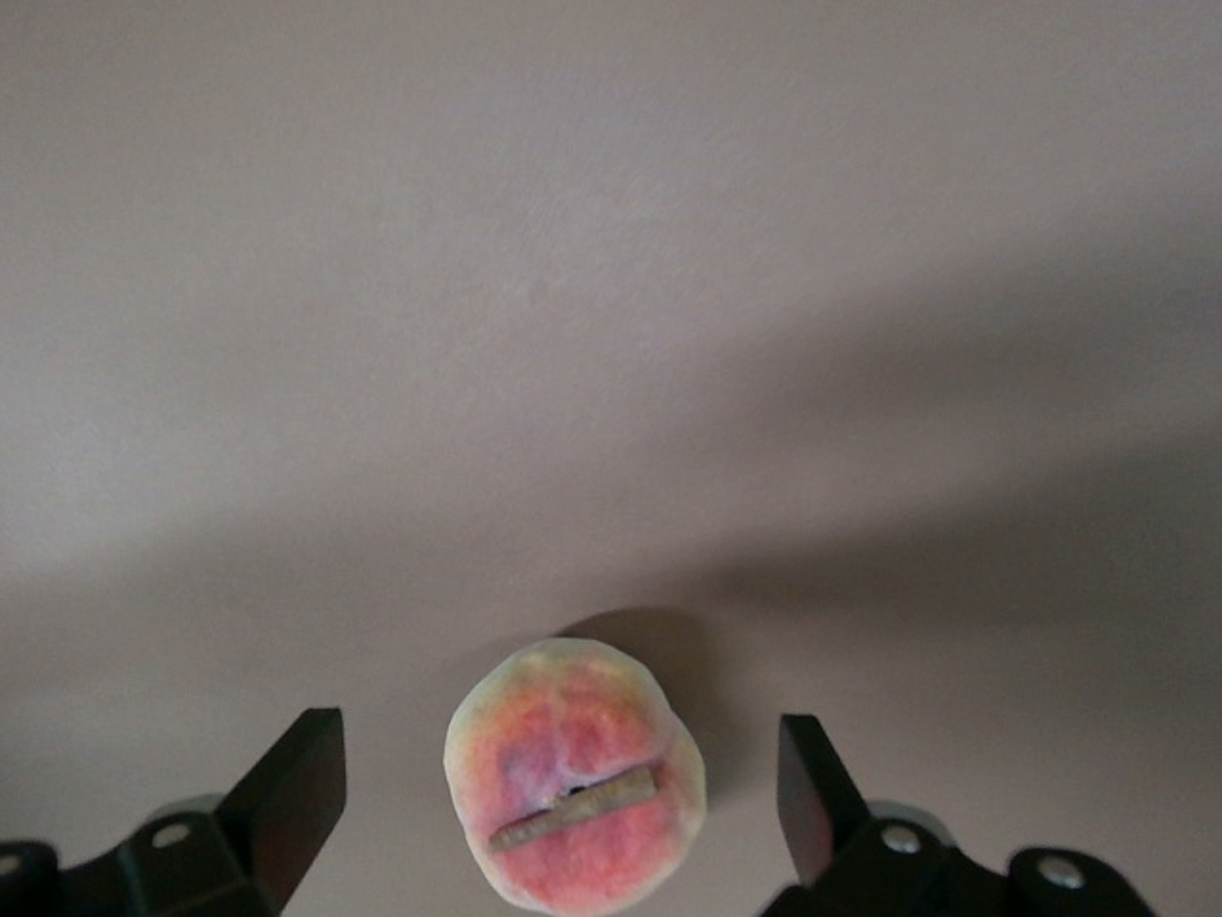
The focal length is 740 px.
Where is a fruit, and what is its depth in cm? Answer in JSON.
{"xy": [569, 734], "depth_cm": 19.8}
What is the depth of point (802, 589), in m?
0.237
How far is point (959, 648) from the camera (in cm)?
22.9
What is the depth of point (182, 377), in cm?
27.8
